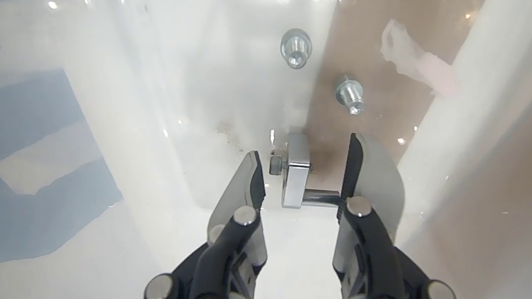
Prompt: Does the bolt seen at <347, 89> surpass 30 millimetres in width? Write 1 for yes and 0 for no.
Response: 0

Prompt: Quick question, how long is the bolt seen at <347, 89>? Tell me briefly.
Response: My estimate is 18 millimetres.

